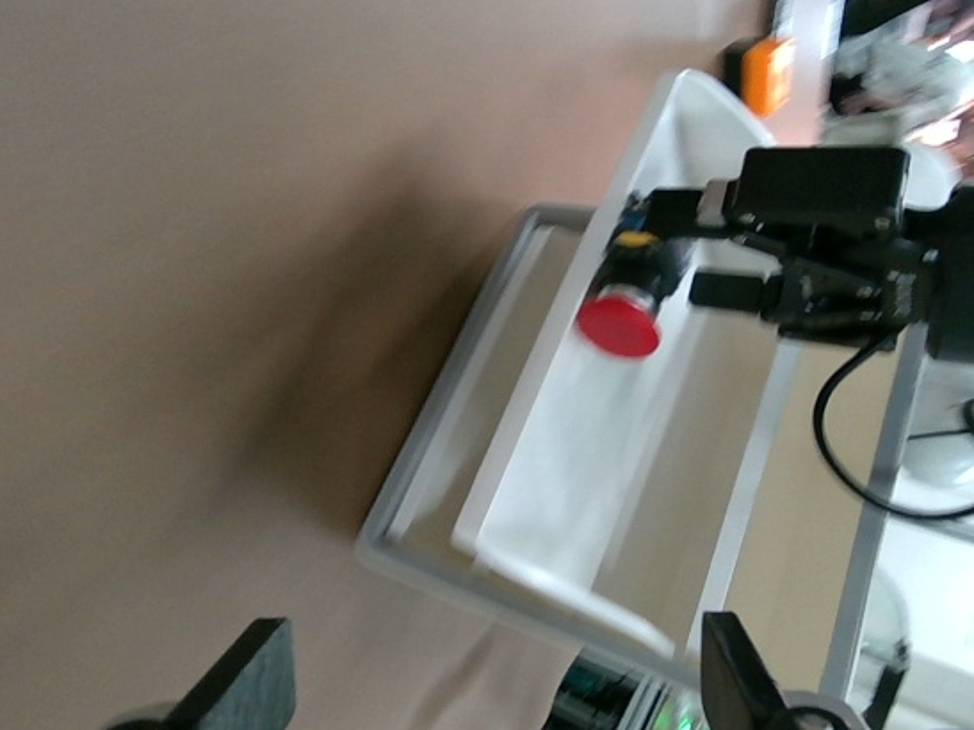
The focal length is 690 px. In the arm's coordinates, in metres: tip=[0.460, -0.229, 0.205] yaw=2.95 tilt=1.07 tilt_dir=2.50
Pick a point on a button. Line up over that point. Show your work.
Button: pixel (633, 294)
Going straight down, the gripper lands at: (40, 406)
Gap right in the picture ≈ 0.166 m
Gap up in the picture ≈ 0.020 m
Picture right, in the arm's axes = (cos(yaw), sin(yaw)) = (cos(2.95), sin(2.95)) = (-0.982, 0.190)
Picture up, in the arm's axes = (-sin(yaw), cos(yaw)) = (-0.190, -0.982)
Move = gap right × picture right + gap up × picture up = 0.166 × (-0.982, 0.190) + 0.020 × (-0.190, -0.982) = (-0.167, 0.012) m
Target = tip + move = (0.460, -0.229) + (-0.167, 0.012) = (0.293, -0.217) m
Distance to move = √((-0.167)² + 0.012²) = 0.167 m
Lined up before moving (within 0.02 m)? 0.167 ≥ 0.02, so no
